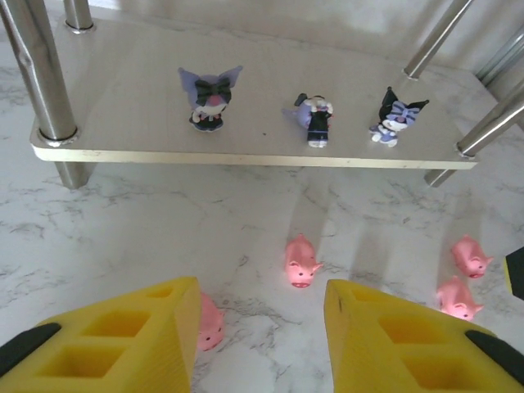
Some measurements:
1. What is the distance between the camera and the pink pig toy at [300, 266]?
29.8cm.
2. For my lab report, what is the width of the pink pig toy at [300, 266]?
3.2cm.
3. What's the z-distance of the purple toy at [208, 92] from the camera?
26.3cm.
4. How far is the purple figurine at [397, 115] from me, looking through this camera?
33.7cm.
